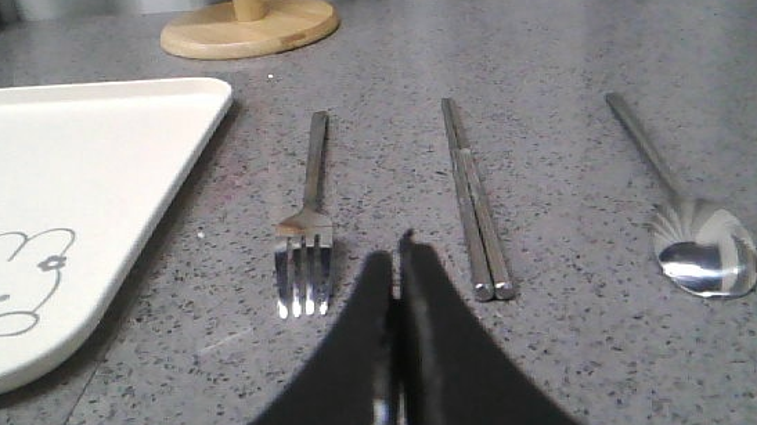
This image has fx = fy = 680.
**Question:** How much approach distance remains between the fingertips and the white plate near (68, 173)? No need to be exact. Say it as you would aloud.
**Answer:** twenty-three centimetres

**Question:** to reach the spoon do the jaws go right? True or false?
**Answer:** true

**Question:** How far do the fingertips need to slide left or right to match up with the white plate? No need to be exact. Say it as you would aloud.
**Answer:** left: eighteen centimetres

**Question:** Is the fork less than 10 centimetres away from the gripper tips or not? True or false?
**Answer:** false

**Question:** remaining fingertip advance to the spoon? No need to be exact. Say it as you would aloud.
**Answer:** thirteen centimetres

